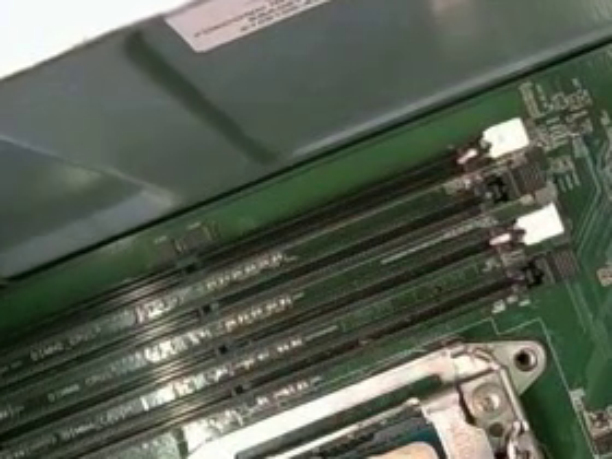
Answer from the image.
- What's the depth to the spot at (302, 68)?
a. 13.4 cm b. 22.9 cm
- a
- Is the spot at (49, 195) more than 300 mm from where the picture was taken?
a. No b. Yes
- a
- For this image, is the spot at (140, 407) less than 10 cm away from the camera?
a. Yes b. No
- b
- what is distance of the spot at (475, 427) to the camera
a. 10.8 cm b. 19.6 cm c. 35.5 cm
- b
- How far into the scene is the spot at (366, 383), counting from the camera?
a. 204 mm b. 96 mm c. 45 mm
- a
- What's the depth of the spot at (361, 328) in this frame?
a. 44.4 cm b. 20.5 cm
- b
